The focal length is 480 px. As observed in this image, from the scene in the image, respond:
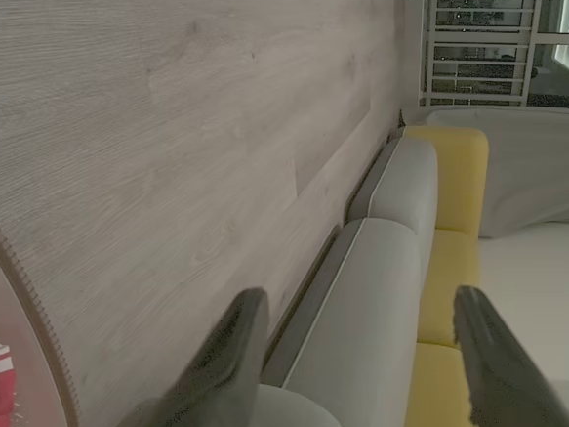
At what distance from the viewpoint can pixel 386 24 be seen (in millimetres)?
2831

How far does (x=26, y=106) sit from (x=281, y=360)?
82.3cm

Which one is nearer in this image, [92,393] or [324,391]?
[92,393]

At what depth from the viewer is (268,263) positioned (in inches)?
51.17

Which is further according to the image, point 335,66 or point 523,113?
point 523,113

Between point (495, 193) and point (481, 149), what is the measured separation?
870 millimetres

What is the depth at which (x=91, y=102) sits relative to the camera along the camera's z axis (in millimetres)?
671

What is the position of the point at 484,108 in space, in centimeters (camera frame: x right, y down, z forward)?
(153.9, -82.4, 357.1)

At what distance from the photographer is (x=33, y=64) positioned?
1.924 ft

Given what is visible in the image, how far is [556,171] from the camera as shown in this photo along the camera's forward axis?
3.51 meters

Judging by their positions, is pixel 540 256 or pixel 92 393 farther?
pixel 540 256

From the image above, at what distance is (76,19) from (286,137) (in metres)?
0.76

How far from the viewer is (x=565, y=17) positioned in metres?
3.41

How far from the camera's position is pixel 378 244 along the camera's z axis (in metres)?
1.72

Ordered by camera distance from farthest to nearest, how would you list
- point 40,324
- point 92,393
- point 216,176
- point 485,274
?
1. point 485,274
2. point 216,176
3. point 92,393
4. point 40,324

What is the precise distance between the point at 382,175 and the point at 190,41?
1.57m

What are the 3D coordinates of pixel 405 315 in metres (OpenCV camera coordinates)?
(0.378, 0.321, 1.467)

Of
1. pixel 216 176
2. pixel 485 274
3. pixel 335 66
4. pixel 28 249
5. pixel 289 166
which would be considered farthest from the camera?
pixel 485 274

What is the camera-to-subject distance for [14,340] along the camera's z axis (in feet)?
1.36

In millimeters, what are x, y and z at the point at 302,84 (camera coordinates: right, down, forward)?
(54, -382, 1458)

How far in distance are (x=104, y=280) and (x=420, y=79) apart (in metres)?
3.55

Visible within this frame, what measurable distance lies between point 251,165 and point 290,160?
0.879ft

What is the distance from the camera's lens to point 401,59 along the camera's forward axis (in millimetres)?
3552
